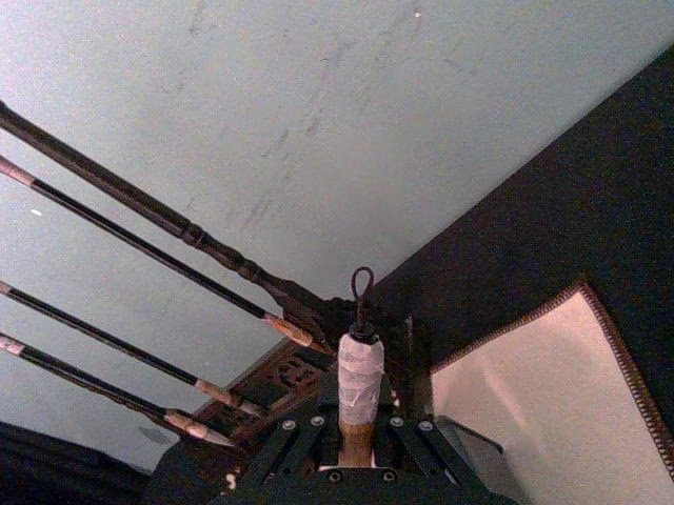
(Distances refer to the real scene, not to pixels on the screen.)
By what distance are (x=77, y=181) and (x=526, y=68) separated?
1.451 feet

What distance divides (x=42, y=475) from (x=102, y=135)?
2.807 feet

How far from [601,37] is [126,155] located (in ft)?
1.37

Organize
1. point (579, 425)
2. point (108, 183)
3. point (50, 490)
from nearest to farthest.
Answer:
point (579, 425) < point (108, 183) < point (50, 490)

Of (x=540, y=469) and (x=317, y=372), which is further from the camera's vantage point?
(x=317, y=372)

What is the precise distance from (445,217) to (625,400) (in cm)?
24.3

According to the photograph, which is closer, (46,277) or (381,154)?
(381,154)

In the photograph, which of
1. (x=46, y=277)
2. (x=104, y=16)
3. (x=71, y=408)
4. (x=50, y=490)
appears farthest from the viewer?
(x=50, y=490)

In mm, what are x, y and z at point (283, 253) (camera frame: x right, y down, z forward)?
(-58, 0, 470)

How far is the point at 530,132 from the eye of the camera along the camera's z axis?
13.58 inches

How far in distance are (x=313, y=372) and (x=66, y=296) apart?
0.43 metres

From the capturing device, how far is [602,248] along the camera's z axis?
250 millimetres

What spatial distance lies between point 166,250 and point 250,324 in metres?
0.15

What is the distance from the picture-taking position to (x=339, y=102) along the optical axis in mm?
349

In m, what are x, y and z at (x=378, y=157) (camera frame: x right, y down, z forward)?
(0.040, -0.087, 0.378)

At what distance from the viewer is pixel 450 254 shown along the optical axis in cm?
38.1

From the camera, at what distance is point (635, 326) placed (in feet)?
0.69

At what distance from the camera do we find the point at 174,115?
37.4 cm

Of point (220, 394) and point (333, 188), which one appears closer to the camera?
point (220, 394)

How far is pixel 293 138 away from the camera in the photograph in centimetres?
37.5

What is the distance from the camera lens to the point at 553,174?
0.32 m

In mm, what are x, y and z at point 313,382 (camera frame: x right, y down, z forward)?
(-18, 106, 338)

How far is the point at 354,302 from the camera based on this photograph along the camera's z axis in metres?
0.31
